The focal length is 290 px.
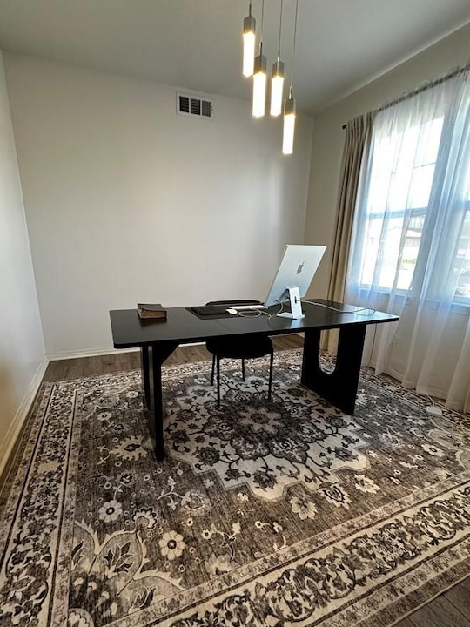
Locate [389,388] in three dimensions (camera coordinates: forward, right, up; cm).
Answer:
(274, 141, -71)

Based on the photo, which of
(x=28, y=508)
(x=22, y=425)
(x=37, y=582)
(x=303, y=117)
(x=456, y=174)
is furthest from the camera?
(x=303, y=117)

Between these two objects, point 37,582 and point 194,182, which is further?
point 194,182

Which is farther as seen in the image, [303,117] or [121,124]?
[303,117]

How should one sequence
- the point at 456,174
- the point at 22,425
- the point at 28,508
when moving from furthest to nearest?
the point at 456,174 → the point at 22,425 → the point at 28,508

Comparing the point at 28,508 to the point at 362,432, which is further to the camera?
the point at 362,432

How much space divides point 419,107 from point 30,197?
3.59 metres

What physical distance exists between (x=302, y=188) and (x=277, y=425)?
318 centimetres

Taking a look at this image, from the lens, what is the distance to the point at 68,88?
2.79 meters

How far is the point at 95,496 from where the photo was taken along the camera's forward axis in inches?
55.5

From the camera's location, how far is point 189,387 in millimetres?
2591

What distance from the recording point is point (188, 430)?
200cm

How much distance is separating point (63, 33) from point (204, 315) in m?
2.51

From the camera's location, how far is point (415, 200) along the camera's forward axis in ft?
8.89

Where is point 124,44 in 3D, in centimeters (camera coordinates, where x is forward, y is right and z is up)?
(251, -94, 221)

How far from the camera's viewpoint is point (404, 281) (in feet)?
9.25

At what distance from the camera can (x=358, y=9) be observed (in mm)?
2216

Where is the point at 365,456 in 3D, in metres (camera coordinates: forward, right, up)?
(1.83, 0.81, -0.91)

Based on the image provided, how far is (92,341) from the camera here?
3.26 metres

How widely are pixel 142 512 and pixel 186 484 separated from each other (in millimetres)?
265

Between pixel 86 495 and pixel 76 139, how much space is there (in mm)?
3126

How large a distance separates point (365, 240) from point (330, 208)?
2.50ft

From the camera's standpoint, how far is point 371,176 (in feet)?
10.2
